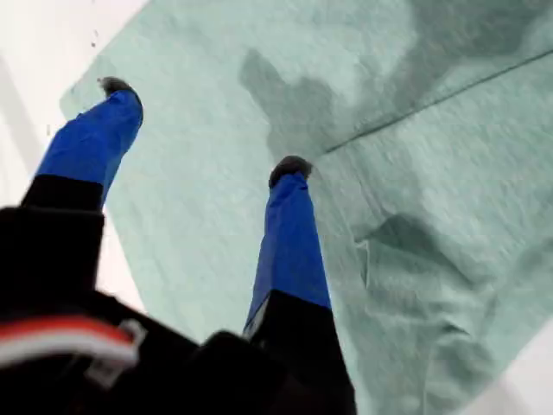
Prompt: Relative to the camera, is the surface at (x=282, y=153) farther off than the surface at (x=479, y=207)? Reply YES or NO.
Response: YES

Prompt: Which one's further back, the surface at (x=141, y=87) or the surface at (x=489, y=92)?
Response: surface at (x=141, y=87)

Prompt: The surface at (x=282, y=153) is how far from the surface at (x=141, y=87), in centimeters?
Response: 12.7

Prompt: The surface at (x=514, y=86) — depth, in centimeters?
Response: 18.4

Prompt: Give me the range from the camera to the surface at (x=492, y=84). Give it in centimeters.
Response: 18.8

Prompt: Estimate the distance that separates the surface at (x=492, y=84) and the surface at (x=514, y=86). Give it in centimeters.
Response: 0.9

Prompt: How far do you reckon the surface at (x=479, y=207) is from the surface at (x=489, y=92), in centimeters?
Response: 5.2

